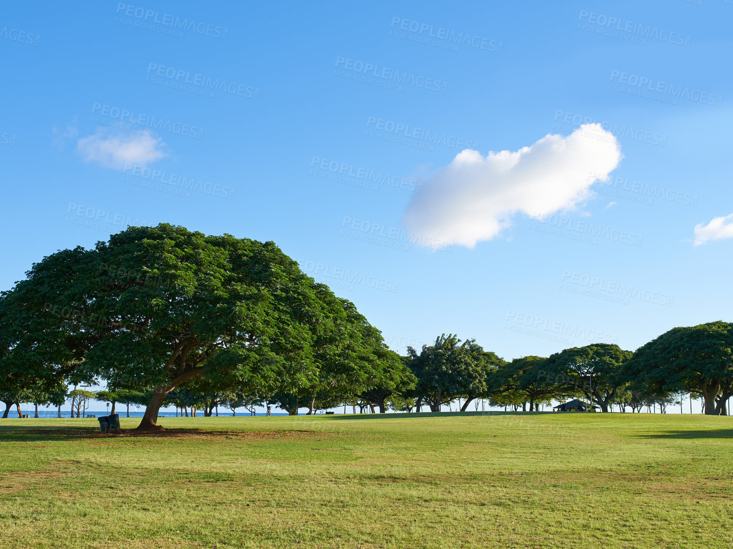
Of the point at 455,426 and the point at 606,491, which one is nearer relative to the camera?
the point at 606,491

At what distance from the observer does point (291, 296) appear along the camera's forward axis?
98.2ft

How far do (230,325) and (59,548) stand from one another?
59.1 ft

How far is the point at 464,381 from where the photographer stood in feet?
251

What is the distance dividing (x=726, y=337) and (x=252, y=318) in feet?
182

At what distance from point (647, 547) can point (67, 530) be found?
8.55 meters

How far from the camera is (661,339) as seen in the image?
66906 millimetres

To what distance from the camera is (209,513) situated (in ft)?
32.6

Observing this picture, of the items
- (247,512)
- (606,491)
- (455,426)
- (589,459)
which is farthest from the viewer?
(455,426)

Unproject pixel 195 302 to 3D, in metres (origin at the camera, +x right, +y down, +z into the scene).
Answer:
(-8.05, 1.33, 26.76)

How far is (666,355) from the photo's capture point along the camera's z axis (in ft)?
205

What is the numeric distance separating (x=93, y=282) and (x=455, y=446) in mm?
18163

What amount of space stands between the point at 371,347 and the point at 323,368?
5.21 m

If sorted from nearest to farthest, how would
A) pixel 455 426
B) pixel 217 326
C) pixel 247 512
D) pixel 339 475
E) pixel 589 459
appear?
pixel 247 512
pixel 339 475
pixel 589 459
pixel 217 326
pixel 455 426

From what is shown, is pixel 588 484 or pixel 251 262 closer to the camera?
pixel 588 484

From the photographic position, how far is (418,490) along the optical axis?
487 inches

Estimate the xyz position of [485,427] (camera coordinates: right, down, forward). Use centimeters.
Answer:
(766, 988, 3696)

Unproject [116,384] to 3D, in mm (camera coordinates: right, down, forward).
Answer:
(-12735, 5634, 28872)

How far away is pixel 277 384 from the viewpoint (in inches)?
1067

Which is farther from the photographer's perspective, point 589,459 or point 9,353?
point 9,353

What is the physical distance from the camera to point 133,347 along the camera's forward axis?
25570 mm

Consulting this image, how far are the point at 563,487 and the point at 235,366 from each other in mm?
17059

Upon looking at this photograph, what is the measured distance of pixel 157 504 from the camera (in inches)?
419
